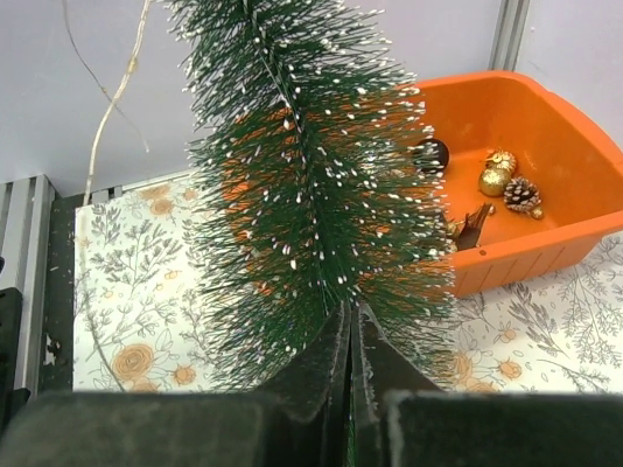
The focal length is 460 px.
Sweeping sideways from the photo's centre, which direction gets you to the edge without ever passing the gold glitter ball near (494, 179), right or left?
Left
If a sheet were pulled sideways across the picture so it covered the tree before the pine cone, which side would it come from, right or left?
Left
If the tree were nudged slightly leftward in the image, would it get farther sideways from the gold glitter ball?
Yes
